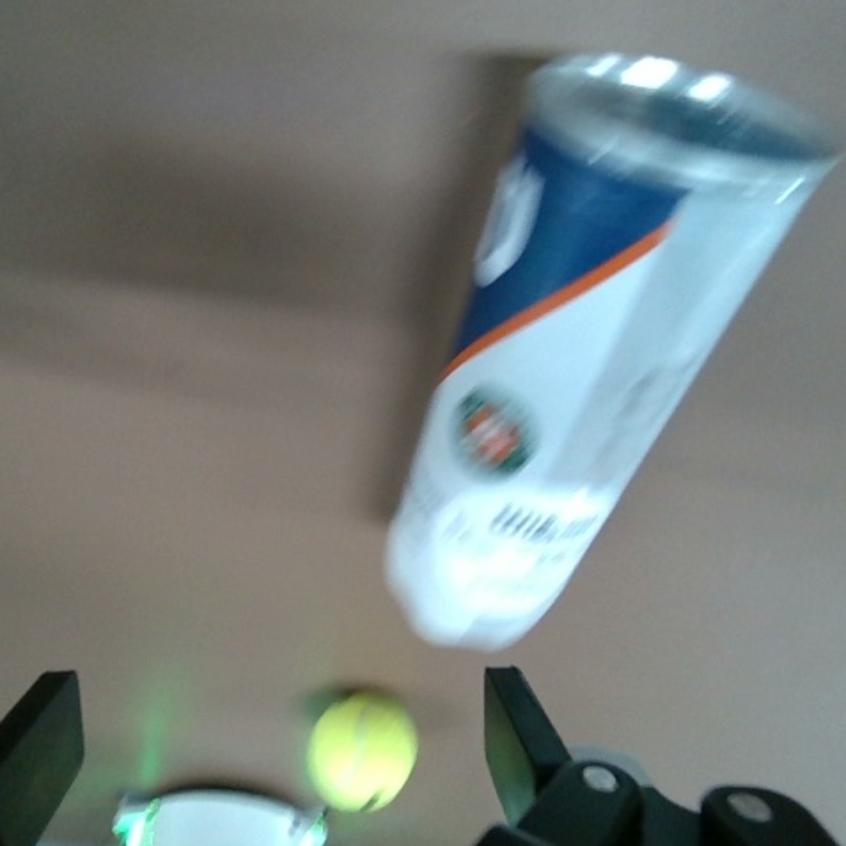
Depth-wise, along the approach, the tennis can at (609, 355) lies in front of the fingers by 2.5 centimeters.
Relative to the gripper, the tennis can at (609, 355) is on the right.
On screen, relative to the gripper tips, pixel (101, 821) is lower.
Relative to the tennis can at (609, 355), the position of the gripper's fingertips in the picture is lower.
